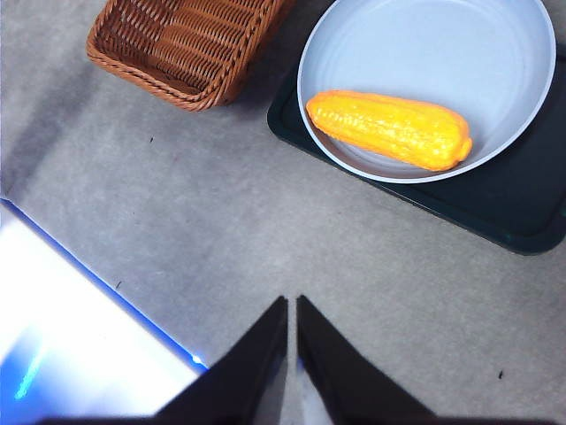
- Which is the closer of the two, the brown wicker basket located at [178, 53] or the flat black tray located at [522, 204]? Use a full sentence.
- Checking the brown wicker basket located at [178, 53] against the flat black tray located at [522, 204], the one with less depth is the flat black tray.
- What distance is the orange-yellow corn located at [389, 130] from the camera at? Use a full sentence.
- From the look of it, the orange-yellow corn located at [389, 130] is 30 cm from the camera.
- Estimate how far from the lens the light-blue plate located at [460, 53] is. Use a full sentence.
- The scene depth at the light-blue plate located at [460, 53] is 34 cm.
